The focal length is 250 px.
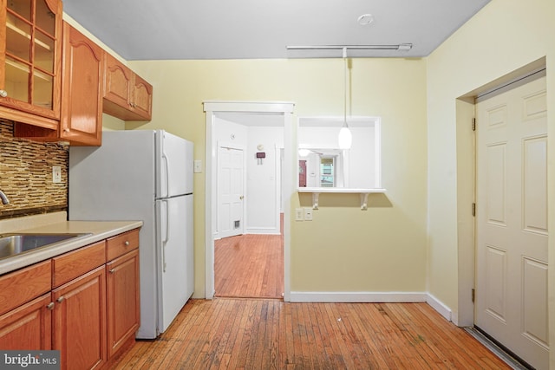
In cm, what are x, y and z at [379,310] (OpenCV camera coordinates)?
(99, 123, 247)

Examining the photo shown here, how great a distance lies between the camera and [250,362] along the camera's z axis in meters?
1.75

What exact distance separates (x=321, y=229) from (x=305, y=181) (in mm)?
773

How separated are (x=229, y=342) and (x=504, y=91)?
283cm

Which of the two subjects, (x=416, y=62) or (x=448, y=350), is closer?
(x=448, y=350)

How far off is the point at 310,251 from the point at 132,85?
233cm

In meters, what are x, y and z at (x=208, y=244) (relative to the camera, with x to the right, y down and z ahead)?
(-0.72, 0.63, 2.65)

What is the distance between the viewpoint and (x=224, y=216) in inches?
213

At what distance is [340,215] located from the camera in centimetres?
265

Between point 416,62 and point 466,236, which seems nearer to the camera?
point 466,236

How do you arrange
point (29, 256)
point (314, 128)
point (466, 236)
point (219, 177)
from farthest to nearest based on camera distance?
point (219, 177), point (314, 128), point (466, 236), point (29, 256)

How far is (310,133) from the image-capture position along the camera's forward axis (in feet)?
10.6

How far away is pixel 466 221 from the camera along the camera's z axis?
7.19 ft

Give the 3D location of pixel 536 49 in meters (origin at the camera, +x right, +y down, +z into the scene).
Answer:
(1.57, -0.82, 1.53)

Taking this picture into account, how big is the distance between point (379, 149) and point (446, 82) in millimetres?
819

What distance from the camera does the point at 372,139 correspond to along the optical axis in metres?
3.62

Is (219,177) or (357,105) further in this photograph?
(219,177)

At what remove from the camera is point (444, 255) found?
237 centimetres

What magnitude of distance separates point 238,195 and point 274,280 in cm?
282

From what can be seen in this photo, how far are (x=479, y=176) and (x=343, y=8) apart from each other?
176 centimetres

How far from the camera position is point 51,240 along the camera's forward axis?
1544 mm

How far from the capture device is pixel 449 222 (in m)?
2.30

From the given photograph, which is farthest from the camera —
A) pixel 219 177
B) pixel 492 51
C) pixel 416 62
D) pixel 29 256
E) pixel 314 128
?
pixel 219 177
